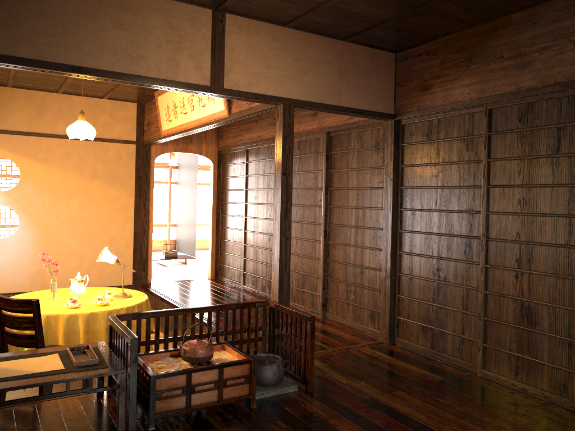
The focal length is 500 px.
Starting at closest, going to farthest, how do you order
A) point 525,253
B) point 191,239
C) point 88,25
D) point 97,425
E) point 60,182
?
1. point 97,425
2. point 88,25
3. point 525,253
4. point 60,182
5. point 191,239

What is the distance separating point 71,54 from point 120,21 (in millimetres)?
392

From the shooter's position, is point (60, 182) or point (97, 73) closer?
point (97, 73)

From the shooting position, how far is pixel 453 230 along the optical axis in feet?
12.9

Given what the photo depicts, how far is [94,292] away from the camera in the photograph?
5.14 metres

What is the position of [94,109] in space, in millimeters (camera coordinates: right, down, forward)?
(-2640, -1256, 6793)

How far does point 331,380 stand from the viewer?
3.50 m

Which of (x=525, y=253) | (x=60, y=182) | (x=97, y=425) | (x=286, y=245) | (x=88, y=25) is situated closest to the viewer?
(x=97, y=425)

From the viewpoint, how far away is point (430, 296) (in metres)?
4.12

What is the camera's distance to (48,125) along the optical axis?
6.50 metres

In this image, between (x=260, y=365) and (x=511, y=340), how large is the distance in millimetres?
1745

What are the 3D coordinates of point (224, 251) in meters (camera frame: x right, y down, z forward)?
(-0.97, 0.78, 7.64)

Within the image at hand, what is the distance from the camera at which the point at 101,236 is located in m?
6.86

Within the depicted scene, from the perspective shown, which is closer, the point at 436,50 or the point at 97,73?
the point at 97,73

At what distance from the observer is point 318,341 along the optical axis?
4.46m

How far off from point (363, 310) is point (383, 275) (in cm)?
53

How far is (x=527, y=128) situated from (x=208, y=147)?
5173 millimetres

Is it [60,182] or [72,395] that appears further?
[60,182]

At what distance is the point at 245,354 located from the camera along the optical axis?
307 cm

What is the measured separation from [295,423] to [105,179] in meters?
5.06

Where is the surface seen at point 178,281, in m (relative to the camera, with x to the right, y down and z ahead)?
(-1.64, 1.21, 7.49)

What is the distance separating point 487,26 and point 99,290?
4.40 metres

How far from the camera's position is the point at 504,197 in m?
3.51
